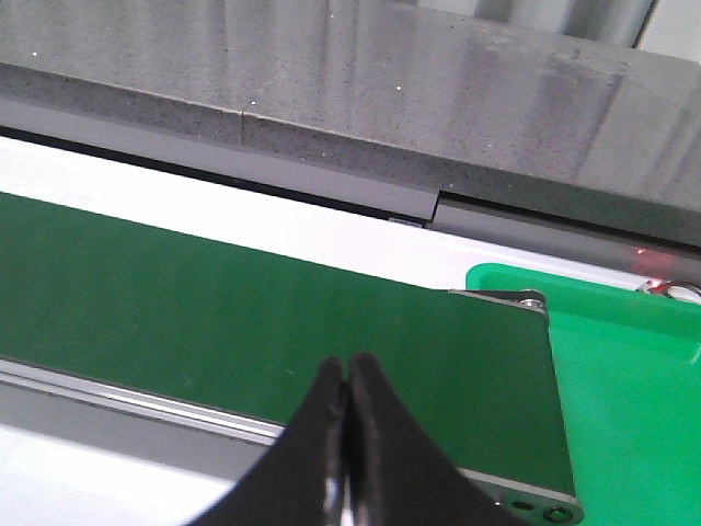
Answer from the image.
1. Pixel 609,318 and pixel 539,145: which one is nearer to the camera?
pixel 609,318
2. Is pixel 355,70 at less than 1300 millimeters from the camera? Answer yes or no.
yes
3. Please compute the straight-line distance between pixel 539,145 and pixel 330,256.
~269 millimeters
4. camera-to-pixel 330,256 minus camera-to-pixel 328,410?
~453 millimeters
